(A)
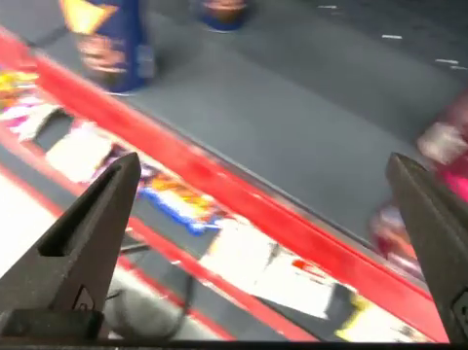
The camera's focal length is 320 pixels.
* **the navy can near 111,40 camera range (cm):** 27.2
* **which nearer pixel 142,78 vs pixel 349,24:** pixel 142,78
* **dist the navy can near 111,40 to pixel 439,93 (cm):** 37.1
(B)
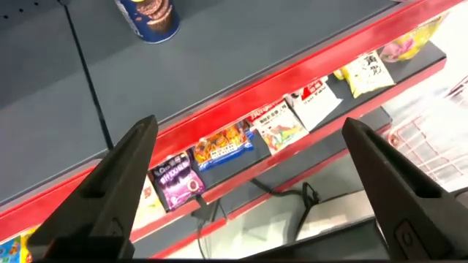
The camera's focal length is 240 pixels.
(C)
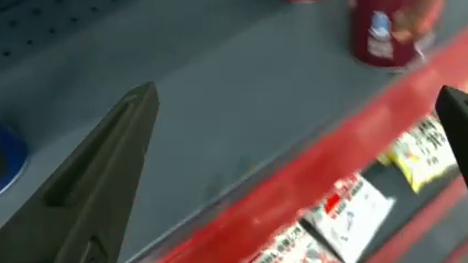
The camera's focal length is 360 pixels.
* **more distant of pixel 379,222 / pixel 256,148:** pixel 379,222
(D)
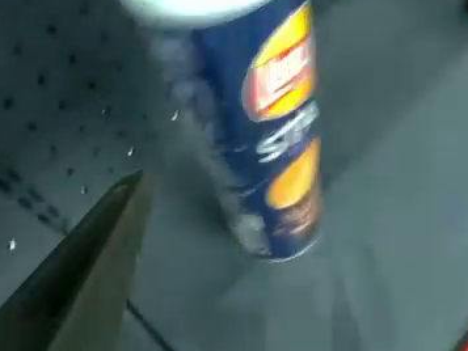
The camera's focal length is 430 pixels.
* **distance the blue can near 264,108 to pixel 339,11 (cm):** 33.7
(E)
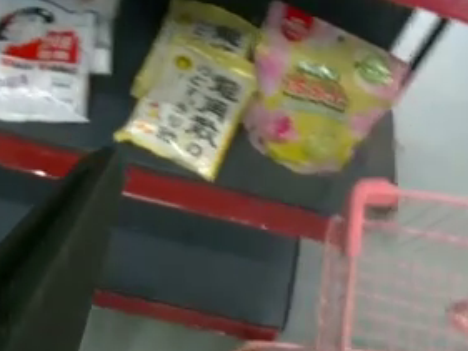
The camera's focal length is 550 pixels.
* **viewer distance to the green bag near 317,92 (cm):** 64.0
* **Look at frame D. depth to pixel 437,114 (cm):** 35.5
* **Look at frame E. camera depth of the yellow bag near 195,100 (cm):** 73.3
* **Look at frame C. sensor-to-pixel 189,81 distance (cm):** 31.6
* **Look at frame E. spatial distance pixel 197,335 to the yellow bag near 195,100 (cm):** 55.4
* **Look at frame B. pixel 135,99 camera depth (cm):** 30.1
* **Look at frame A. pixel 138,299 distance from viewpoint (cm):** 105.0
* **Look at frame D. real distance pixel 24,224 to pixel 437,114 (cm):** 35.4
